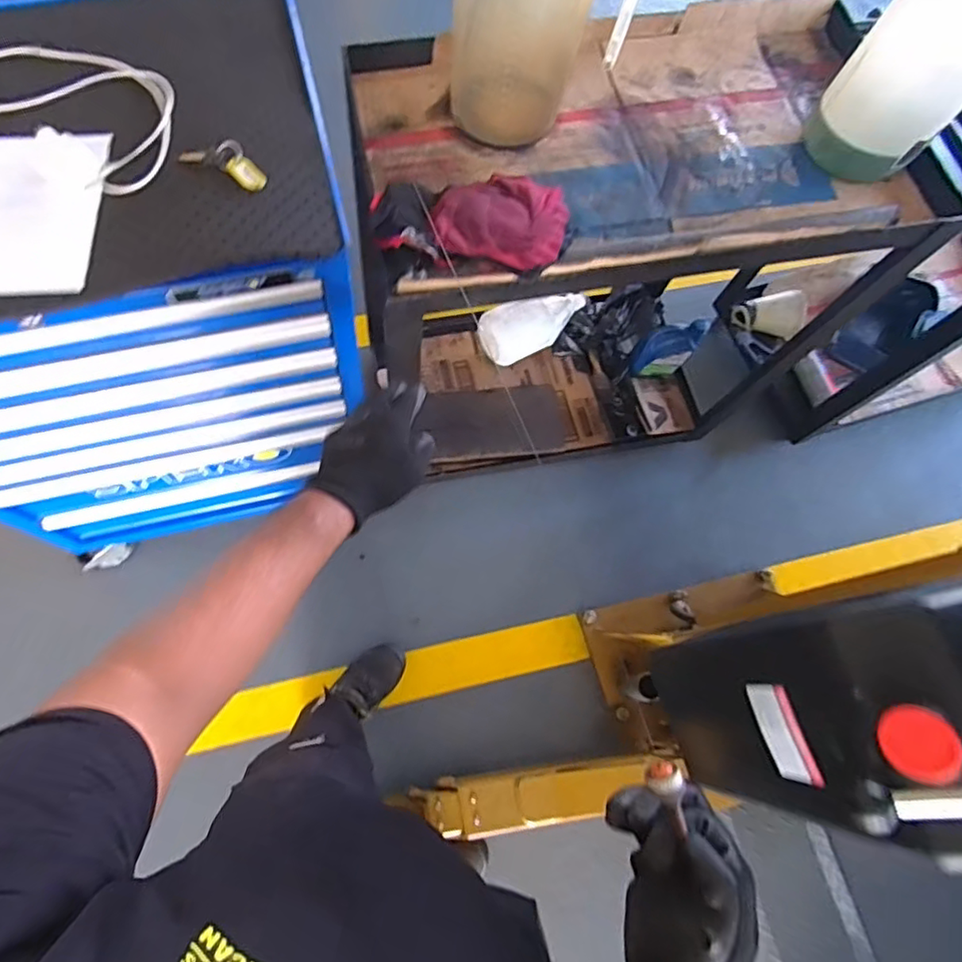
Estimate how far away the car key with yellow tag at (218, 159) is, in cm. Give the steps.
Edge pixels: (182, 153), (264, 188)
Real size ≈ 9.6 cm
Size in the image = √((264 − 182)² + (188 − 153)²) = 89 px
Focal length ≈ 590 px
Distance = focal length × real size / size in the image = 590 × 9.6 / 89 = 63.6 cm
